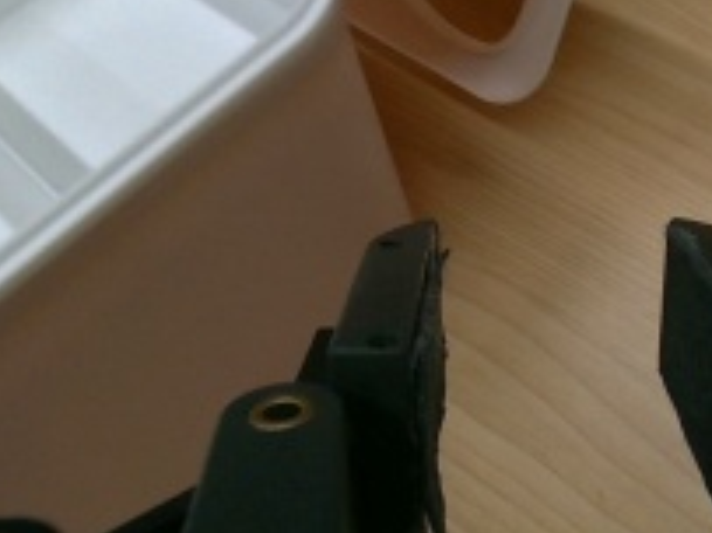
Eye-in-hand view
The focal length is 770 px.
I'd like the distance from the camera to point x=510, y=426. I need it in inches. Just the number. 9.3
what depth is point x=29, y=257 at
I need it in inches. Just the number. 5.8
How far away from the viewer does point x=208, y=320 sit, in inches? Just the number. 7.6
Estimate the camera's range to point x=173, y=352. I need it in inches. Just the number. 7.6
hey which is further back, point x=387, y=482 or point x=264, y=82 point x=264, y=82
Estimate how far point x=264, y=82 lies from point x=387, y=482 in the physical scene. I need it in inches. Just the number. 4.0
